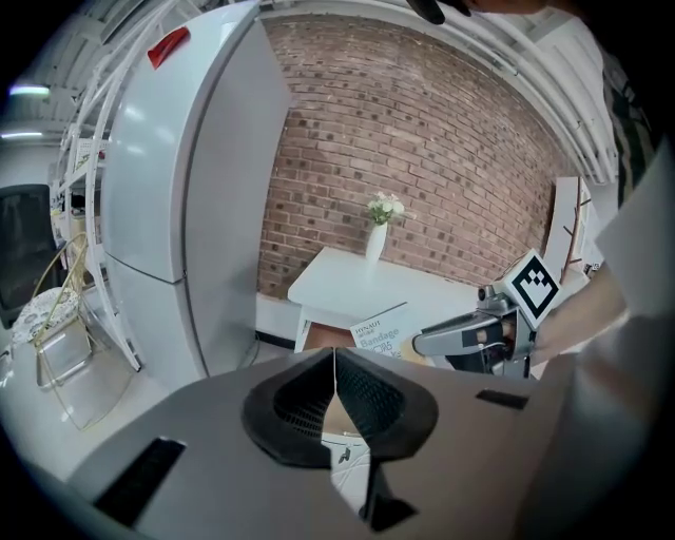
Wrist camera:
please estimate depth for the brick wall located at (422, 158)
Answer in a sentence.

The distance from the camera to the brick wall located at (422, 158) comes out to 70.1 centimeters.

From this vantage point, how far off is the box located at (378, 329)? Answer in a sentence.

The estimated depth of the box located at (378, 329) from the camera is 19.7 centimeters.

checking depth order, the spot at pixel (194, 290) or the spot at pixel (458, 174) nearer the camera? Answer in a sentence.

Comparing the spot at pixel (194, 290) with the spot at pixel (458, 174), the nearer to the camera is the spot at pixel (194, 290).

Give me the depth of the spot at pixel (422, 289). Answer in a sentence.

In camera coordinates, the spot at pixel (422, 289) has a depth of 56.9 centimeters.

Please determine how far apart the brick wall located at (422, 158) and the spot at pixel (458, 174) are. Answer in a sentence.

The straight-line distance between the brick wall located at (422, 158) and the spot at pixel (458, 174) is 24.9 centimeters.

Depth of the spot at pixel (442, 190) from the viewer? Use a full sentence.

The distance from the camera to the spot at pixel (442, 190) comes out to 74.7 centimeters.

